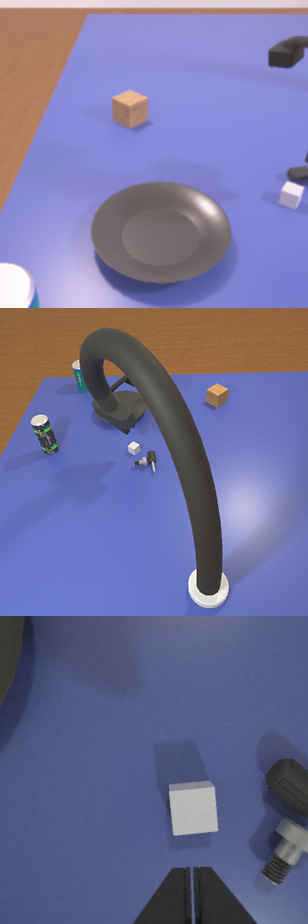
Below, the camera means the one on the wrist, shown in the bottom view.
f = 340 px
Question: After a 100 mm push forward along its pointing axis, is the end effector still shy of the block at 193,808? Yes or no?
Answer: no

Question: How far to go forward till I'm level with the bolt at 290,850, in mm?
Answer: 63 mm

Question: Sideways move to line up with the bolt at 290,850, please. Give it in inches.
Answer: right 2.5 in

